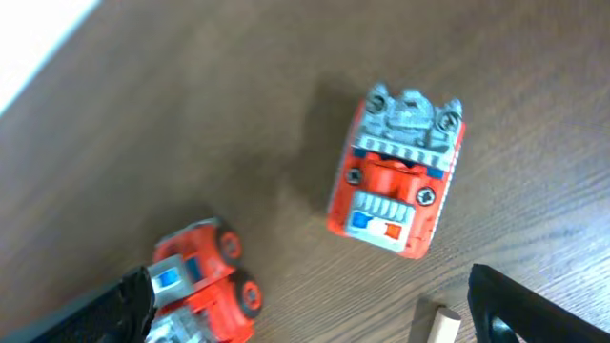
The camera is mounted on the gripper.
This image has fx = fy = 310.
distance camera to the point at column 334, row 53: 9.7 inches
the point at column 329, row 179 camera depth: 9.6 inches
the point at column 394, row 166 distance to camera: 6.6 inches
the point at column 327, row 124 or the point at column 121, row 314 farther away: The point at column 327, row 124
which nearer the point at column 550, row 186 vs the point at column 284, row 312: The point at column 550, row 186
